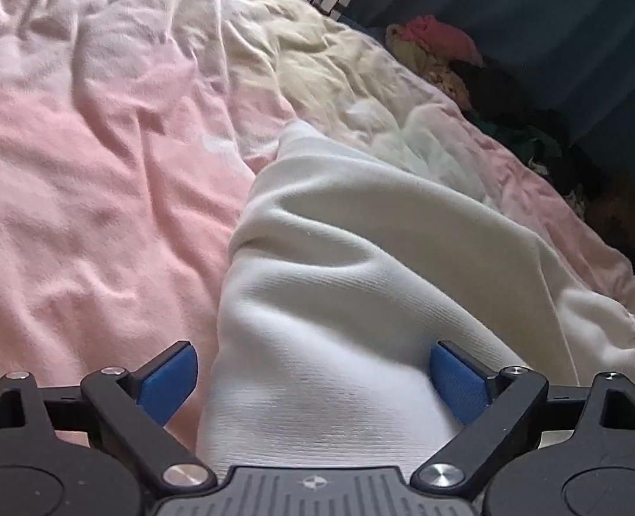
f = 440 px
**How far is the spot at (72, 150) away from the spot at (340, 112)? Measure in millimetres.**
276

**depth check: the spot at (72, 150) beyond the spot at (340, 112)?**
No

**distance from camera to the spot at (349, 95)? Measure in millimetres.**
442

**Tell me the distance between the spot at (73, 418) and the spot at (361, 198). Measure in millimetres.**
145

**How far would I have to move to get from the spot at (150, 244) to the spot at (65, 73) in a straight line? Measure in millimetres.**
142

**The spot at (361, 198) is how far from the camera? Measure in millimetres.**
190

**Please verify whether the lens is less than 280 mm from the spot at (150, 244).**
Yes

